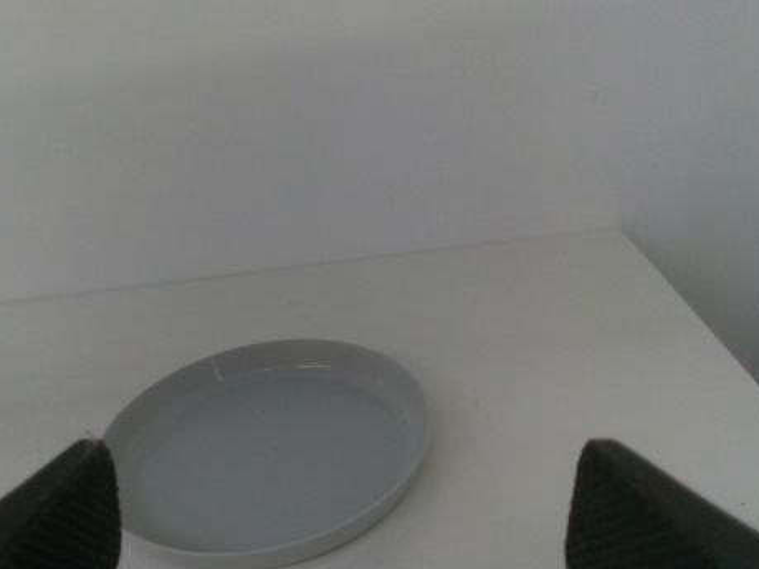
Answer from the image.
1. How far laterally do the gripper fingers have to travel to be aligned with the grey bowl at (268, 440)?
2.8cm to the left
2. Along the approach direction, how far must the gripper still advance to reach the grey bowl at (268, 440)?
27.3cm
